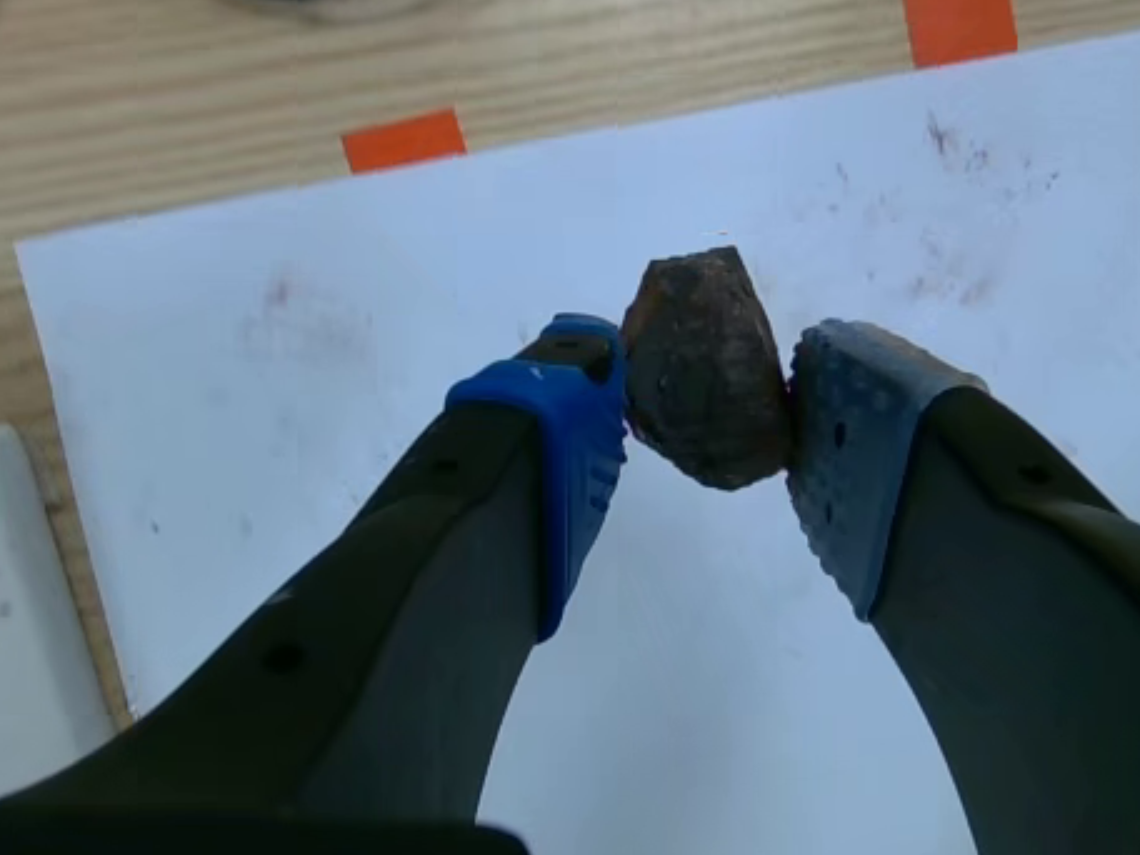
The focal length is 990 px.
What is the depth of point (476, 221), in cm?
17.4
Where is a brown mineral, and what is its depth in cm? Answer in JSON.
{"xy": [706, 371], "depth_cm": 13.4}
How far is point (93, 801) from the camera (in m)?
0.064
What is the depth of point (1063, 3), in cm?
18.0
